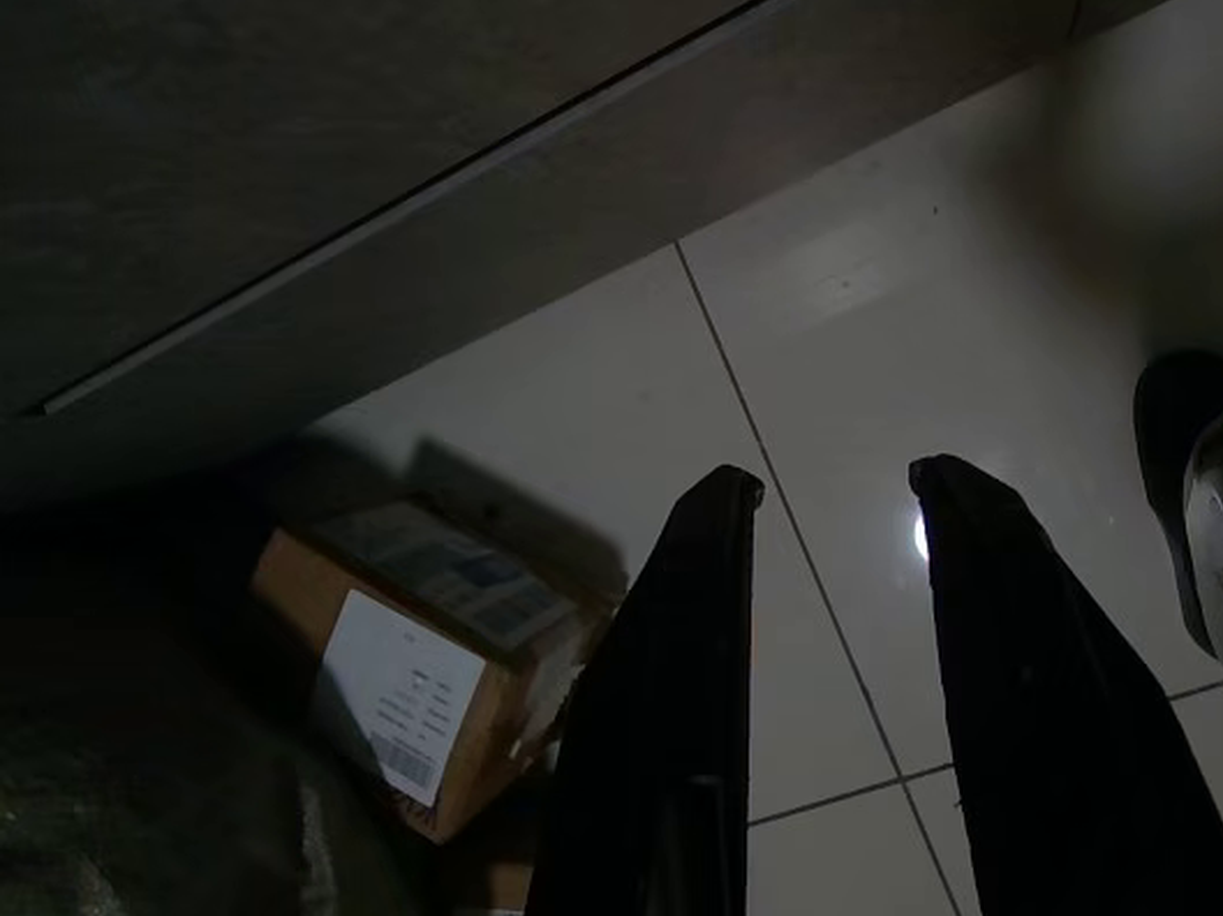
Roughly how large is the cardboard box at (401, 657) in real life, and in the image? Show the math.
Physical size: about 22.6 cm
Edge pixels: (252, 578), (546, 735)
Size in the image = sqrt((546 - 252)^2 + (735 - 578)^2) = 333 px
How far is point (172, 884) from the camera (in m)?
0.443
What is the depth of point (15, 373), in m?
0.372
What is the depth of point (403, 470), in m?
0.792
